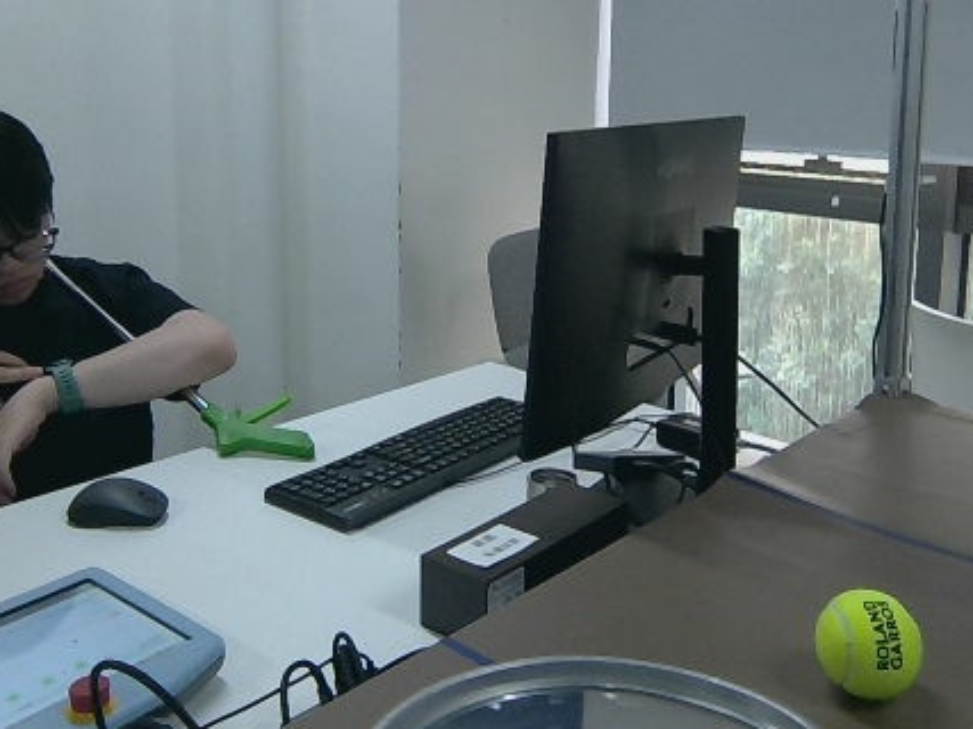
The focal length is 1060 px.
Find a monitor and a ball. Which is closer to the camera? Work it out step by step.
Monitor: at (636, 194), depth ≈ 114.0 cm
Ball: at (869, 641), depth ≈ 67.9 cm
Comparison: 67.9 < 114.0
Closer: ball
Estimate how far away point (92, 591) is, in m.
0.959
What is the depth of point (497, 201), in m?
2.688
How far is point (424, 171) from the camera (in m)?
2.476
